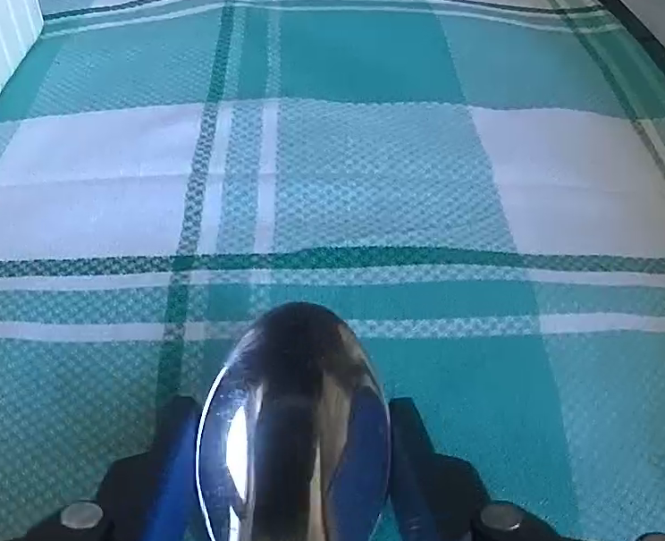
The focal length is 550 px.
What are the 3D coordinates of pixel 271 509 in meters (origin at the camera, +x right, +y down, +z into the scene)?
(-0.010, 0.043, 0.092)

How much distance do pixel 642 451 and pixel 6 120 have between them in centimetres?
24.6

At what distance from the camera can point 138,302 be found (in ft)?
0.46

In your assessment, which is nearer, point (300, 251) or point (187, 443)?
point (187, 443)

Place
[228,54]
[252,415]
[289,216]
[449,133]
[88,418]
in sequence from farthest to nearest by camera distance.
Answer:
[228,54]
[449,133]
[289,216]
[88,418]
[252,415]

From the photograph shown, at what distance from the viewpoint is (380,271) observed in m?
0.15

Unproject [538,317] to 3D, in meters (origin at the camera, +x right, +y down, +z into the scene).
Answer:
(0.057, 0.013, 0.145)

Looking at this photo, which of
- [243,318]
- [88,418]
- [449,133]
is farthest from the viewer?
[449,133]

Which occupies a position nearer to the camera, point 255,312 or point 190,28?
point 255,312

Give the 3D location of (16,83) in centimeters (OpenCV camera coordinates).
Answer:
(-13.8, -8.3, 20.3)

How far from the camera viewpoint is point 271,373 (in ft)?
0.34

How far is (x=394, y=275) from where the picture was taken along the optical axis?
0.15 m

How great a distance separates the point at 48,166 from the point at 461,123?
0.15 metres

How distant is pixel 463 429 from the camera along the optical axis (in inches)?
4.94

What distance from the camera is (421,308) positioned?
146mm

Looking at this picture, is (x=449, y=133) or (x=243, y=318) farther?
(x=449, y=133)

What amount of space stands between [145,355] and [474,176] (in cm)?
11.7

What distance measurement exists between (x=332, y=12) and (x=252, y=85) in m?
0.07

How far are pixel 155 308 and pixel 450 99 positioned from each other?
13.5 cm

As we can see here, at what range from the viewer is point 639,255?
16.1 centimetres

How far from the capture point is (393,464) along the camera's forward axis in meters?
0.10

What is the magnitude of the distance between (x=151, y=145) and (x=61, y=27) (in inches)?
4.69

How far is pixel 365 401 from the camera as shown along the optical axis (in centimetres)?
10.5
